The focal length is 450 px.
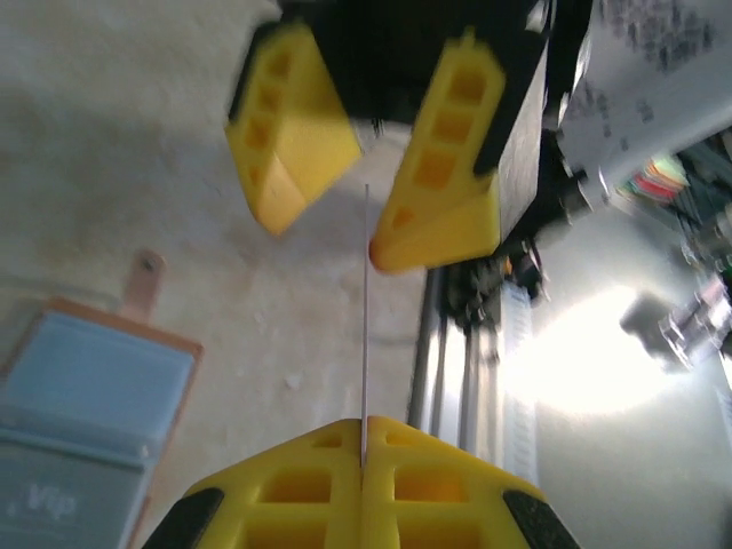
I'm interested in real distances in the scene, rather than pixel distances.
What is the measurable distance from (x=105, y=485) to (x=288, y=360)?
0.144 meters

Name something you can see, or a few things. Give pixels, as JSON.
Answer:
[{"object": "card", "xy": [365, 320]}]

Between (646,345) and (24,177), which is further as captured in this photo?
(646,345)

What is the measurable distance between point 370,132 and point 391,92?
0.018 m

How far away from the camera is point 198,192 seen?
1.273 feet

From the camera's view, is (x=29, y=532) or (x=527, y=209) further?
(x=527, y=209)

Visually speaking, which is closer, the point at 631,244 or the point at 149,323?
the point at 149,323

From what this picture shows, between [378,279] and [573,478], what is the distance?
268mm

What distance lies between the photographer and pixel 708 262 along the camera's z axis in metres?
0.773

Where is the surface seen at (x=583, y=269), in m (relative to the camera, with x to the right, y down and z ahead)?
(0.307, -0.012, 0.609)

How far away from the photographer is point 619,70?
374 mm

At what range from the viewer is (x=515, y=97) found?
0.111 metres

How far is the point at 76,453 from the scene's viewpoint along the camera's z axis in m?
0.257

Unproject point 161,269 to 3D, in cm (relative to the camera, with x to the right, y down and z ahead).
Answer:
(-14.9, -0.7, 34.0)

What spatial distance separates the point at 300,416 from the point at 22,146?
0.292 metres

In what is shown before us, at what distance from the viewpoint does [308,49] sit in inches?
5.57

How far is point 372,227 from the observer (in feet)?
1.516

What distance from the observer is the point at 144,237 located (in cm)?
34.7
